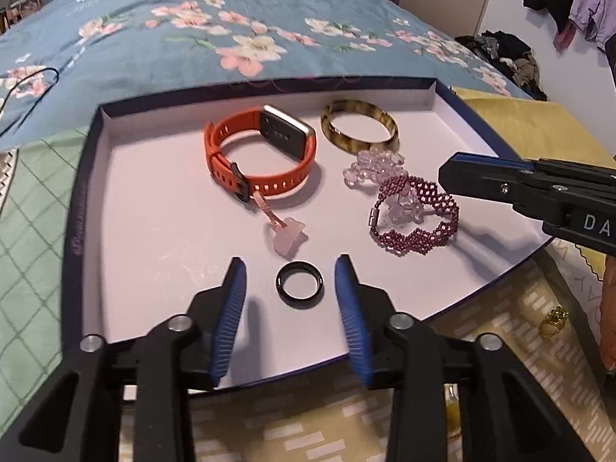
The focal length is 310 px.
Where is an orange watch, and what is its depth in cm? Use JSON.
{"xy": [282, 130], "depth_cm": 19.5}
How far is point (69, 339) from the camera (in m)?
0.082
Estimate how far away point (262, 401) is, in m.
0.105
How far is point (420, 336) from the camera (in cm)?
6.9
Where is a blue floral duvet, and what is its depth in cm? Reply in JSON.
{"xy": [229, 11], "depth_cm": 66.6}
